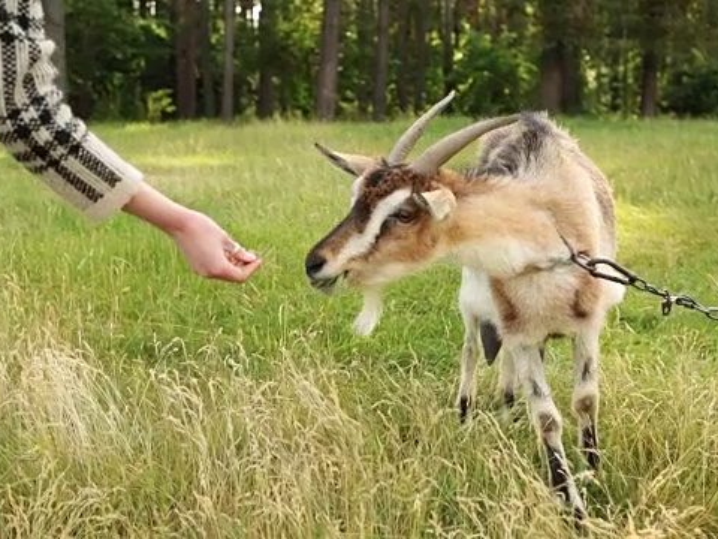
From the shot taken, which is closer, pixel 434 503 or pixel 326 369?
pixel 434 503

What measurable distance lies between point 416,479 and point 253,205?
5291 millimetres

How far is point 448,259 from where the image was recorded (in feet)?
11.3

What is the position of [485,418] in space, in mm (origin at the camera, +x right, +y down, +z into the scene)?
(419, 494, 3892)

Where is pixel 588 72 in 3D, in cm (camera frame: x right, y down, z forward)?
(742, -636, 3796)

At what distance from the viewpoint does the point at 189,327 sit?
543 centimetres

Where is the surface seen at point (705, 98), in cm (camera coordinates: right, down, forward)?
(931, -460, 3160)

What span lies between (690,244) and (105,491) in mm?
4982

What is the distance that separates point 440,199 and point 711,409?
1267 millimetres

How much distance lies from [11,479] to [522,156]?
1952 mm

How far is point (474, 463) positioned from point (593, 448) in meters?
0.39

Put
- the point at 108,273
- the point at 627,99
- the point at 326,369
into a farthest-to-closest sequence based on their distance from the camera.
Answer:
the point at 627,99 > the point at 108,273 > the point at 326,369

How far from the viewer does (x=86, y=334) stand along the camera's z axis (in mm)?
5123

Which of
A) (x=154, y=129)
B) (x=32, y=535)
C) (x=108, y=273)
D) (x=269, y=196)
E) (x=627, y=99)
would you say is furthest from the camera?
(x=627, y=99)

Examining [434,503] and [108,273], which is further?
[108,273]

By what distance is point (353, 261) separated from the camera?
10.6ft

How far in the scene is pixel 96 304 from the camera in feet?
18.4

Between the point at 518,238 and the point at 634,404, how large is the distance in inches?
38.3

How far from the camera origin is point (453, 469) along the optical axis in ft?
12.0

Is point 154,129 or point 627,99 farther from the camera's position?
point 627,99

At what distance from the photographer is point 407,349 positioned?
5.21m

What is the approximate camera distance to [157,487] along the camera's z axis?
11.8ft

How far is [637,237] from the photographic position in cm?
767
